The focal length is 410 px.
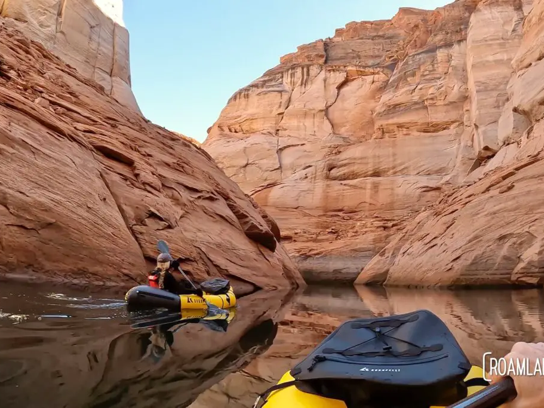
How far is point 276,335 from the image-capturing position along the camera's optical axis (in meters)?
5.10

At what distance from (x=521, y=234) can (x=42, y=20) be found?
20.8m

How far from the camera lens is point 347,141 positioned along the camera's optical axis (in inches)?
1131

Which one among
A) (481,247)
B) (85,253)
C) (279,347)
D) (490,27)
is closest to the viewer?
(279,347)

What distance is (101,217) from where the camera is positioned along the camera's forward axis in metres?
8.19

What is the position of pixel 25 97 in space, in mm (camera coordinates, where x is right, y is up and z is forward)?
(-5798, 2514, 9809)

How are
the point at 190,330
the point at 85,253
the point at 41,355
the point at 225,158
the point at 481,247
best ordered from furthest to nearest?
the point at 225,158, the point at 481,247, the point at 85,253, the point at 190,330, the point at 41,355

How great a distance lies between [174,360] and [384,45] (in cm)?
3796

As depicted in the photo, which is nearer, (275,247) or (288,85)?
(275,247)

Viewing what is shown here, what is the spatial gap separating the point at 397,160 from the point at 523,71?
7.32m

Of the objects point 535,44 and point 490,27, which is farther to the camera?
point 490,27

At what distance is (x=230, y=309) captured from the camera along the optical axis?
7.75m

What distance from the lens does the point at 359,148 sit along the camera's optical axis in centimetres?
2413

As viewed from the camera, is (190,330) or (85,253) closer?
(190,330)

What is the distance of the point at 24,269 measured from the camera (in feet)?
23.0

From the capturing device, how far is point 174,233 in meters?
9.86

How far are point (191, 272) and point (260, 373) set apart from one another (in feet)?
21.8

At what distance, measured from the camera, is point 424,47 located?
2766cm

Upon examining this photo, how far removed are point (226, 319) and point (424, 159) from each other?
19.1 m

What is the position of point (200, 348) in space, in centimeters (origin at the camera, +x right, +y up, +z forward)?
(-71, -145, 415)

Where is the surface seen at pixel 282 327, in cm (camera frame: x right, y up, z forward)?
(14, -171, 572)

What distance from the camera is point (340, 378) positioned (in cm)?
197

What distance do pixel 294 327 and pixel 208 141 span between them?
2865 centimetres
